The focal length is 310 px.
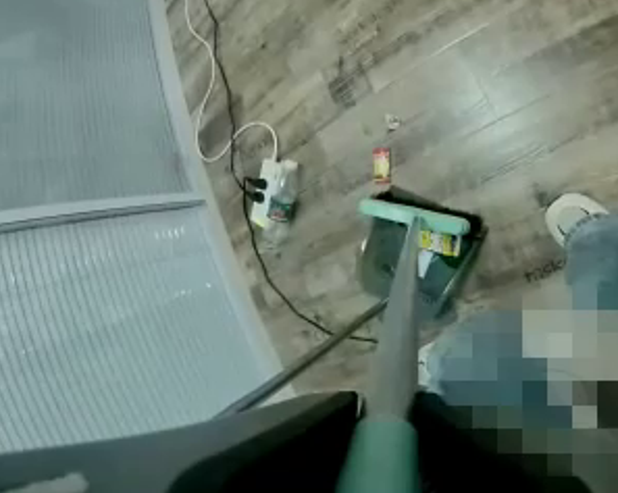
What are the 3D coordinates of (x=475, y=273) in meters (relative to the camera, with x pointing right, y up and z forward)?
(0.376, -0.063, 0.650)

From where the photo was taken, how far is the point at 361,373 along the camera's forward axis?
3.020 feet

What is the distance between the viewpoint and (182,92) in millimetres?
1267

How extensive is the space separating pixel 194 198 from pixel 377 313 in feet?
2.51

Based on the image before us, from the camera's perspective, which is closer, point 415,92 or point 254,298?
point 415,92

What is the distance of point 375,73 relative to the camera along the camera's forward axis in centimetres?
72.3

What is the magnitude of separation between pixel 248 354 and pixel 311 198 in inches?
23.66

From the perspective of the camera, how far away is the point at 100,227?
0.93 meters

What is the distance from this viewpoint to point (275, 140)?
0.97 meters

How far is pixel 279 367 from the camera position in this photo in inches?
44.99

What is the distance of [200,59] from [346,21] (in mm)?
686

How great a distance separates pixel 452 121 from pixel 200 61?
1033 millimetres

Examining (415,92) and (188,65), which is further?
(188,65)

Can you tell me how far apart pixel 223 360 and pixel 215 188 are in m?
0.62

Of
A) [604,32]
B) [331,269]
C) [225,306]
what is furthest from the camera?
[225,306]

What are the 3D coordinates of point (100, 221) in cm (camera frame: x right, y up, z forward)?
(-64.0, 7.4, 93.2)

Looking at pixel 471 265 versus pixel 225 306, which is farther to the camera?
pixel 225 306

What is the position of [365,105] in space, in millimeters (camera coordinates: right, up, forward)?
(131, 362, 757)

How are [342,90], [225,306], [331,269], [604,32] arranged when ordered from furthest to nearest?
[225,306], [331,269], [342,90], [604,32]

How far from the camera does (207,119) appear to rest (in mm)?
1180

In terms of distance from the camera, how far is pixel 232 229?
1180 millimetres

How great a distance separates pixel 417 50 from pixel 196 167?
90.2cm

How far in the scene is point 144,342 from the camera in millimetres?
902
